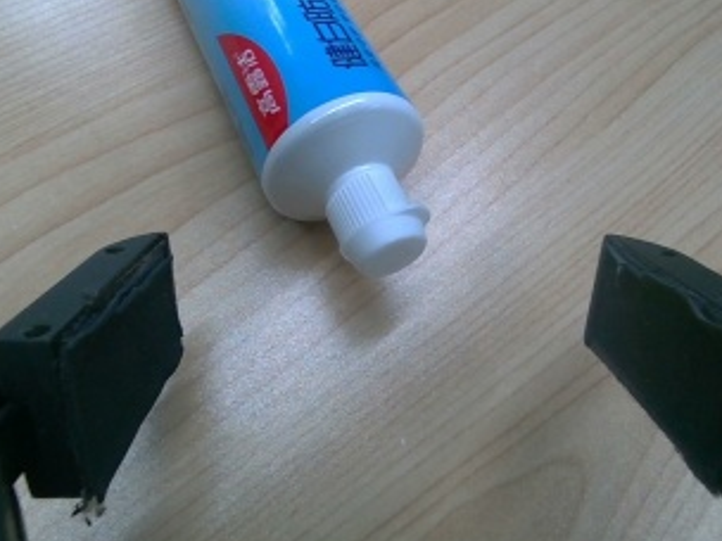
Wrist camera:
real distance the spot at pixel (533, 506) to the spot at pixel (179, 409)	0.077m.
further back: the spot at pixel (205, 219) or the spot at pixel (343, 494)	The spot at pixel (205, 219).
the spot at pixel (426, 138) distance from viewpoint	0.146m.
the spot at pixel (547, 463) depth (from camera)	0.112m.
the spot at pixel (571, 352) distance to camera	0.124m.
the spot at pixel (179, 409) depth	0.109m.
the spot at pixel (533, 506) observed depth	0.108m.
